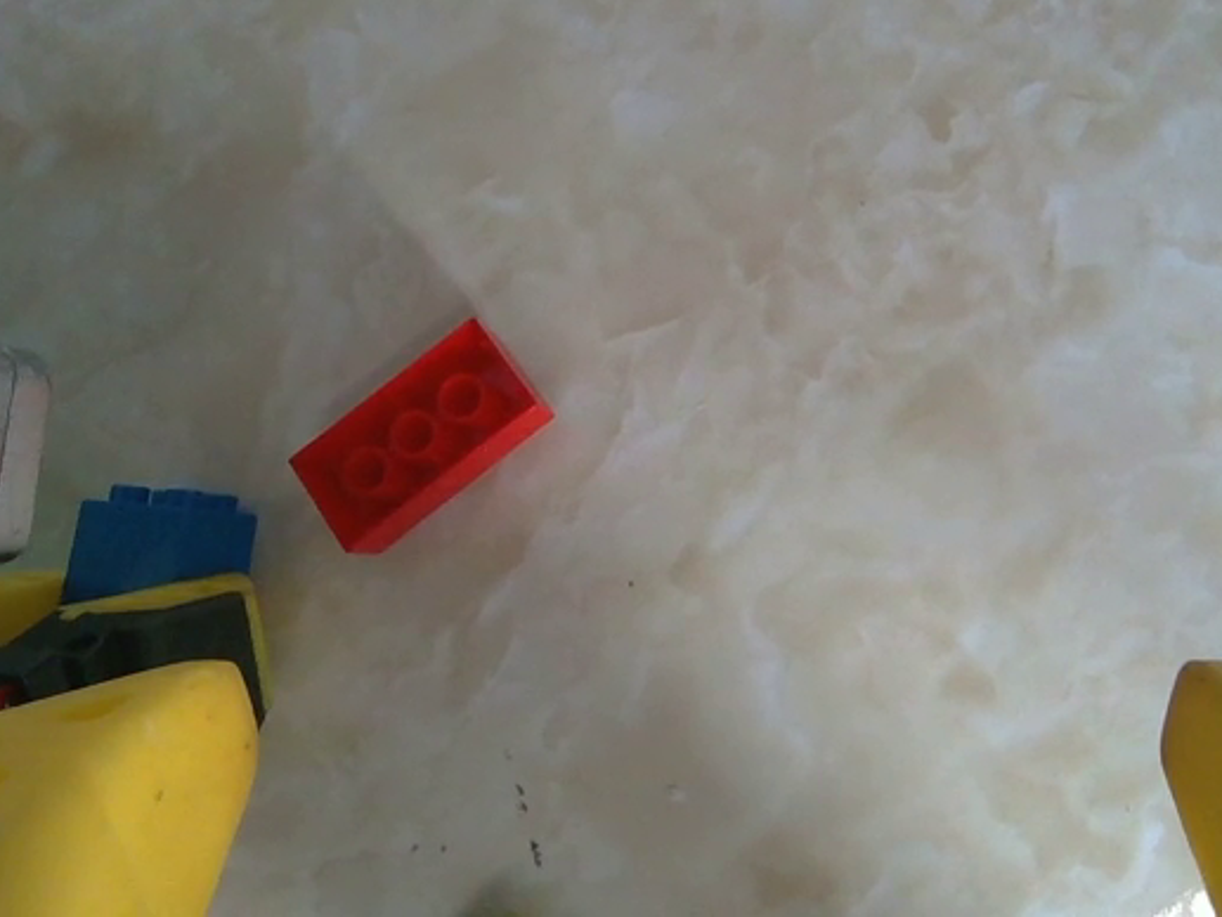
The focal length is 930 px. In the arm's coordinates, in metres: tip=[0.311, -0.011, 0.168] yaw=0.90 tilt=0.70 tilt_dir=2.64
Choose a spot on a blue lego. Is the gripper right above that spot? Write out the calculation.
Blue lego: at (140, 537)
Where the gripper would land: (791, 633)
Gap right in the image: about -0.167 m
Gap up in the image: about 0.025 m
Image right, in the arm's axes = (cos(yaw), sin(yaw)) = (cos(0.90), sin(0.90)) = (0.622, 0.783)
Image up, in the arm's axes = (-sin(yaw), cos(yaw)) = (-0.783, 0.622)
Move = gap right * image right + gap up * image up = -0.167 * (0.622, 0.783) + 0.025 * (-0.783, 0.622) = (-0.123, -0.115) m
Target = tip + move = (0.311, -0.011) + (-0.123, -0.115) = (0.188, -0.126) m
Distance to move = sqrt((-0.123)^2 + (-0.115)^2) = 0.168 m
Lined up (within 0.02 m)? 0.168 >= 0.02, so no
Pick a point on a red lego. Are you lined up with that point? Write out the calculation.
Red lego: at (459, 407)
Where the gripper would land: (791, 633)
Gap right in the image: about -0.087 m
Gap up in the image: about 0.060 m
Image right, in the arm's axes = (cos(yaw), sin(yaw)) = (cos(0.90), sin(0.90)) = (0.622, 0.783)
Image up, in the arm's axes = (-sin(yaw), cos(yaw)) = (-0.783, 0.622)
Move = gap right * image right + gap up * image up = -0.087 * (0.622, 0.783) + 0.060 * (-0.783, 0.622) = (-0.101, -0.031) m
Target = tip + move = (0.311, -0.011) + (-0.101, -0.031) = (0.210, -0.042) m
Distance to move = sqrt((-0.101)^2 + (-0.031)^2) = 0.106 m
Lined up (within 0.02 m)? 0.106 >= 0.02, so no
